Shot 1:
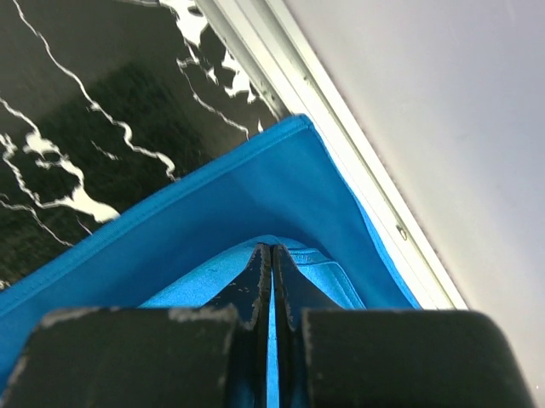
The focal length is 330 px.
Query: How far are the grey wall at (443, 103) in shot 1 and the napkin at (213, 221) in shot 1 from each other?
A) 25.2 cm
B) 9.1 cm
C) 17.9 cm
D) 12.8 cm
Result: D
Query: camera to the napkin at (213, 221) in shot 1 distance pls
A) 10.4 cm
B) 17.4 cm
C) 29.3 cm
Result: B
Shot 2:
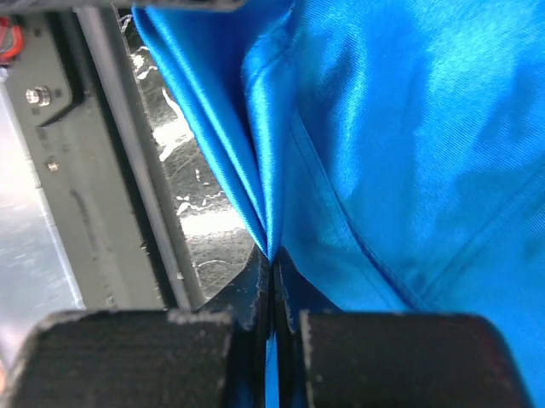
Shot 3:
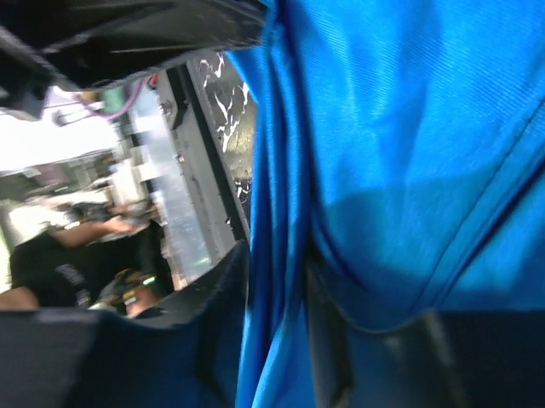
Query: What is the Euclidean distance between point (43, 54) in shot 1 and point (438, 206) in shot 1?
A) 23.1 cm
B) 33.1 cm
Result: A
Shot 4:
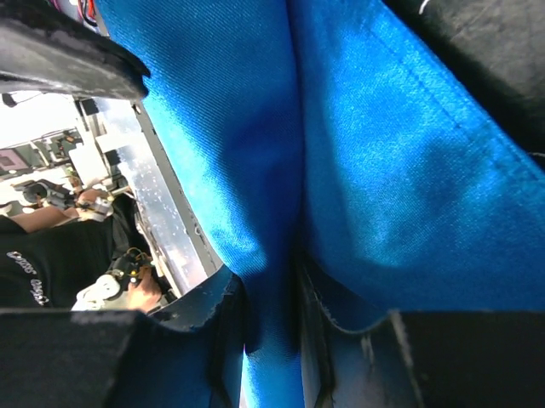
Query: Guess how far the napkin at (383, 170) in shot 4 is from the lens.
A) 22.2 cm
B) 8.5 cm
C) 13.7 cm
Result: B
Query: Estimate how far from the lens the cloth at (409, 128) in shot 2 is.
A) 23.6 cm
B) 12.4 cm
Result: B
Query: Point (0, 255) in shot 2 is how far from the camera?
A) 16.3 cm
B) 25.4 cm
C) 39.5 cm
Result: C
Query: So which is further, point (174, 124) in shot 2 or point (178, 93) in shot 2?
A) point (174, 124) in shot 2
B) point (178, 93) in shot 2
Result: A
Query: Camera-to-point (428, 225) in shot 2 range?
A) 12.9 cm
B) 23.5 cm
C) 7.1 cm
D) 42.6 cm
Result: A
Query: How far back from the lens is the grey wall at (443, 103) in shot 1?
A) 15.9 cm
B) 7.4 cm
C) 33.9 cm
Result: A
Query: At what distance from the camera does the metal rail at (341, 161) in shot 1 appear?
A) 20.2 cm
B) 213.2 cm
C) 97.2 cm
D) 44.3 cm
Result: A
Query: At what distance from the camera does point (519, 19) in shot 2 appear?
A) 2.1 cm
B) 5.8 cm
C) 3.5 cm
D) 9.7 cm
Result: D
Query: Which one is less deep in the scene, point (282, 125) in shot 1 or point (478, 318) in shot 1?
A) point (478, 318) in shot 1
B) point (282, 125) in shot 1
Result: A
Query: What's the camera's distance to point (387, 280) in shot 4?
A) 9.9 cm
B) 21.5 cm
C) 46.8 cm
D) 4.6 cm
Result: A
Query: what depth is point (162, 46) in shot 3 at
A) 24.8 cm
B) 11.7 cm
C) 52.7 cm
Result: B
